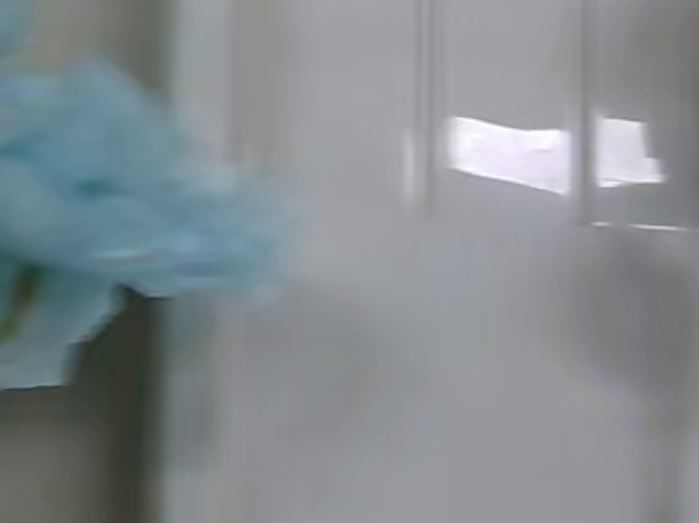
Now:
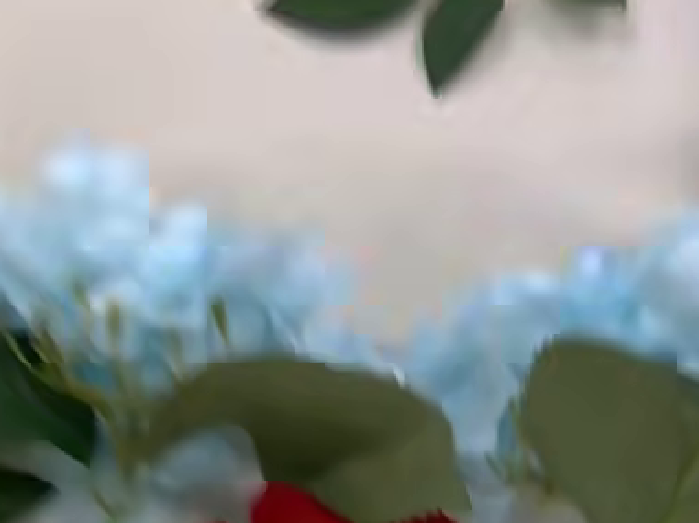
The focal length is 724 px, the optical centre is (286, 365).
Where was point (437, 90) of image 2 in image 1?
out of view
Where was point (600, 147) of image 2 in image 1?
out of view
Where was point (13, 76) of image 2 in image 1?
out of view
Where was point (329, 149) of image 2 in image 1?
out of view
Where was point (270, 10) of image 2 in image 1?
out of view
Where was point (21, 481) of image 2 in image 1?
out of view
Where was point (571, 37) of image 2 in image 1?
out of view
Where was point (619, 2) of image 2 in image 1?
out of view
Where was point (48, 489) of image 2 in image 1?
out of view
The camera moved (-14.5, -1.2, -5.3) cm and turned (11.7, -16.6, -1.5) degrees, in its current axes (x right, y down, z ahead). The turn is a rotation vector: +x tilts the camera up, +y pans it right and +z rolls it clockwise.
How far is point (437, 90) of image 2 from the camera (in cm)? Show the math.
Same point in image 1: out of view, so can't triangulate
Depth ~ 31.9 cm
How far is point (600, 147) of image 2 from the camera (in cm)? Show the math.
Same point in image 1: out of view, so can't triangulate
Depth ~ 30.0 cm
